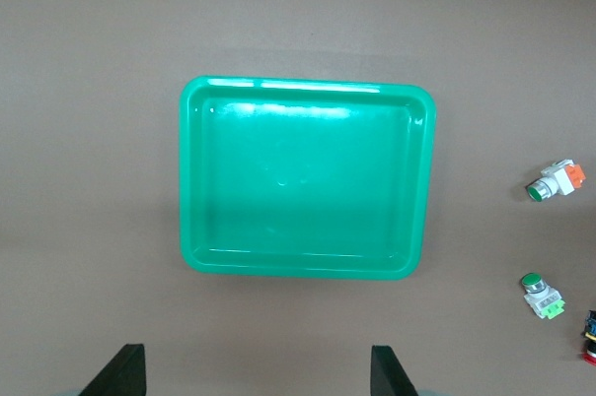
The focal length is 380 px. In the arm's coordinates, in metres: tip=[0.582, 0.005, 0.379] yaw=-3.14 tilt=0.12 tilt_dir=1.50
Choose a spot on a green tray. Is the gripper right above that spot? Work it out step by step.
Green tray: pixel (305, 172)
Spot straight below the gripper: (278, 196)
Gap right in the picture: about 0.039 m
Gap up in the picture: about 0.033 m
Picture right, in the arm's axes = (cos(yaw), sin(yaw)) = (cos(-3.14), sin(-3.14)) = (-1.000, -0.002)
Picture up, in the arm's axes = (-sin(yaw), cos(yaw)) = (0.002, -1.000)
Move = gap right * picture right + gap up * picture up = 0.039 * (-1.000, -0.002) + 0.033 * (0.002, -1.000) = (-0.039, -0.033) m
Target = tip + move = (0.582, 0.005) + (-0.039, -0.033) = (0.543, -0.028) m
Length of the move = sqrt((-0.039)^2 + (-0.033)^2) = 0.051 m
Lined up (within 0.02 m)? 0.051 >= 0.02, so no
